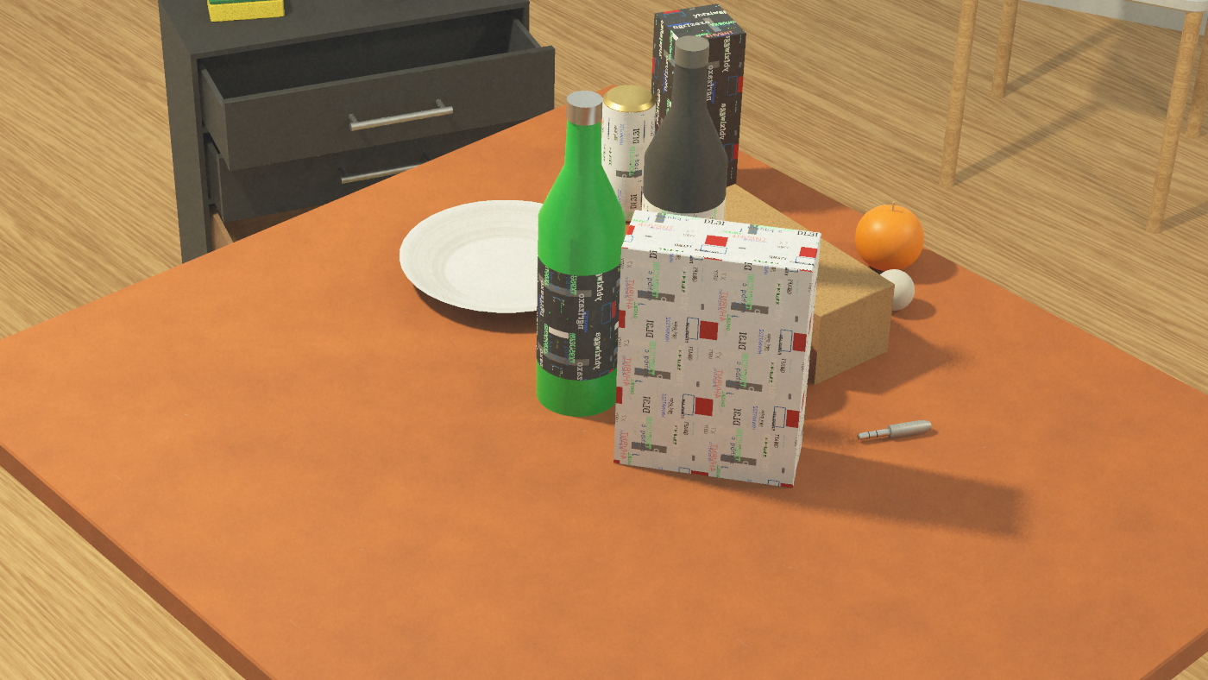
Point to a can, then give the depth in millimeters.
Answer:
(626, 141), 2263 millimeters

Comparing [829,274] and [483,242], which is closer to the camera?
[829,274]

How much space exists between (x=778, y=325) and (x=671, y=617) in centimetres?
25.6

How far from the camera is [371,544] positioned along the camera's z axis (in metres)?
1.885

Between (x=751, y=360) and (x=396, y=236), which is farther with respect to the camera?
(x=396, y=236)

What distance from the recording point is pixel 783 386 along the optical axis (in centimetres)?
190.4

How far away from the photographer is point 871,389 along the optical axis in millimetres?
2087

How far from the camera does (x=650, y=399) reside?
76.33 inches

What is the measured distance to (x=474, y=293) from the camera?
2195mm

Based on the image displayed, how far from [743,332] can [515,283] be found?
1.278 ft

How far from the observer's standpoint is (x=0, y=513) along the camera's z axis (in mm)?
3305

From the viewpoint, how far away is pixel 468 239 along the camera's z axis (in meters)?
2.274

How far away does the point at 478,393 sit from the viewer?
6.781ft

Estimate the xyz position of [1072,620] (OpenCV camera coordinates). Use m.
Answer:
(0.377, 0.225, 1.829)

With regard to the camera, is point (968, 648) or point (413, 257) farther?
point (413, 257)

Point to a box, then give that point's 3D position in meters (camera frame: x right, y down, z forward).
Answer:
(714,347), at (0.092, 0.006, 1.897)

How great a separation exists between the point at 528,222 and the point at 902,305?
38.9 cm

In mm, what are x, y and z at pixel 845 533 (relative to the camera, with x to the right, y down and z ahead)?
(203, 163, 1913)

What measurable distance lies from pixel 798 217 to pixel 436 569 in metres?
0.663
